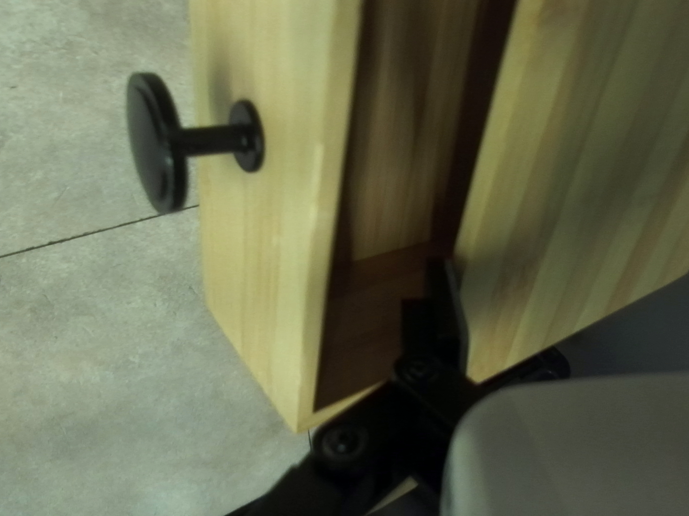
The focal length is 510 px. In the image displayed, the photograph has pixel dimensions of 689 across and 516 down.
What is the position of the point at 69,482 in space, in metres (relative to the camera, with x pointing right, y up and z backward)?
(-0.180, -0.148, -0.352)

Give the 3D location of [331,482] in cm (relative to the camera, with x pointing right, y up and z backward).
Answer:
(-0.2, -4.0, -9.1)

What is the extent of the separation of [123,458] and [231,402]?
0.253 feet

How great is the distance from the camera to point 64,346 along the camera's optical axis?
11.72 inches

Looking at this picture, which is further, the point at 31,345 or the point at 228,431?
the point at 228,431

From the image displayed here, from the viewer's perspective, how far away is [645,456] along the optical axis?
0.065 meters

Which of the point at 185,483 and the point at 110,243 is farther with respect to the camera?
the point at 185,483

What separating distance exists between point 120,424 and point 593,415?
0.340 meters

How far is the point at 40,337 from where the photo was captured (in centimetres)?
28.8

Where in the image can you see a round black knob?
(155, 144)

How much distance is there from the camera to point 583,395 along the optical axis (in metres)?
0.075

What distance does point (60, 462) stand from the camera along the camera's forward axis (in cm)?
33.9

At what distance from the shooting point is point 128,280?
0.294m

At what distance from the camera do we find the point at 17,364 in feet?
0.951

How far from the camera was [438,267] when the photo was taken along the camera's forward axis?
0.441 ft

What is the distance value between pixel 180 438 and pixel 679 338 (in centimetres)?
46.5

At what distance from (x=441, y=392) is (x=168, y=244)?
23.0 centimetres

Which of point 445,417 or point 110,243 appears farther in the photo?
point 110,243
